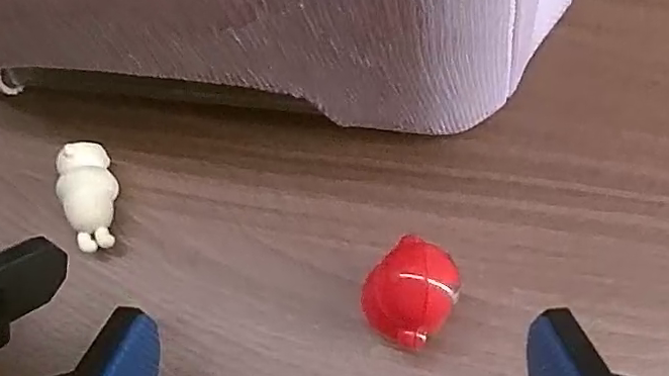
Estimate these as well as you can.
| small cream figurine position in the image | [86, 189] |
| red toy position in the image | [409, 293] |
